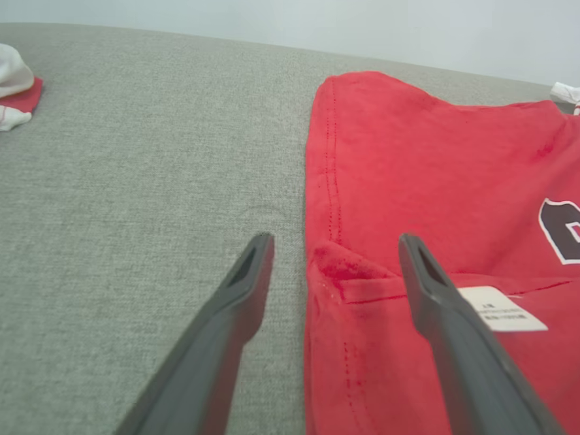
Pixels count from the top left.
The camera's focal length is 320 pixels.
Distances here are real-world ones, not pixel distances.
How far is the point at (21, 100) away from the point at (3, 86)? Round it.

1 cm

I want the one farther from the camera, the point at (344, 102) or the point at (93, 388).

the point at (344, 102)

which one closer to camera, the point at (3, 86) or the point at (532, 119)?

the point at (3, 86)

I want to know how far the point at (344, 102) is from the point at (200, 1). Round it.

37 cm

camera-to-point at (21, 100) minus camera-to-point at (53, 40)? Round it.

-8 cm

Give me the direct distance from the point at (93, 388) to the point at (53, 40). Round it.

30 cm

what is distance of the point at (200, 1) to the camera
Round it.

46 cm

